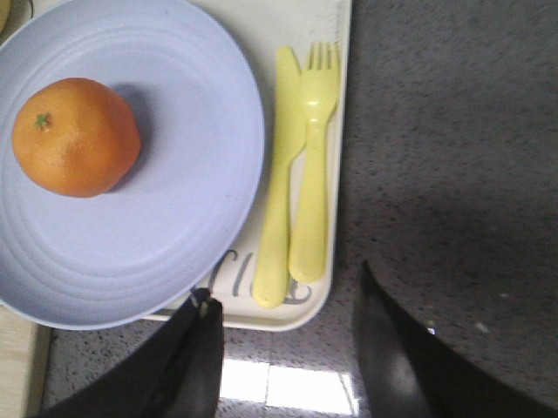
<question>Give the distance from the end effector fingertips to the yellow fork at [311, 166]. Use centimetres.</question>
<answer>The yellow fork at [311, 166] is located 16.5 cm from the end effector's fingertips.</answer>
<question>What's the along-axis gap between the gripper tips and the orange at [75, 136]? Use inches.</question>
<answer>Counting only the direction the gripper points, the orange at [75, 136] is ahead of the jaw tips by 5.5 in.</answer>
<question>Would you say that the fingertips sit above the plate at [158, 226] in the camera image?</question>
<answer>No.</answer>
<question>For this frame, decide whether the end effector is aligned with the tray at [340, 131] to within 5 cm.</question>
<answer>yes</answer>
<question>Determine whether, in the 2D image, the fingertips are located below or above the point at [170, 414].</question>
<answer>The fingertips appear above the point at [170, 414] in the 2D image.</answer>
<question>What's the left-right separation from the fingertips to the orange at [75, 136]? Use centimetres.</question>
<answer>With respect to the gripper tips, the lateral displacement of the orange at [75, 136] is 11.7 cm to the left.</answer>
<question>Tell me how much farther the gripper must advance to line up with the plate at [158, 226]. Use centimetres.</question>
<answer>The axial distance from the jaws to the plate at [158, 226] is 16.8 cm.</answer>
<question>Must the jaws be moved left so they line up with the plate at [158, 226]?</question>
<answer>yes</answer>
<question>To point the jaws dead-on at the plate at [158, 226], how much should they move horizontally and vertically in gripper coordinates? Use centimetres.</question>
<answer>To line the gripper up with the plate at [158, 226] in its own frame, it should move 8.4 cm to the left and 4.9 cm down.</answer>
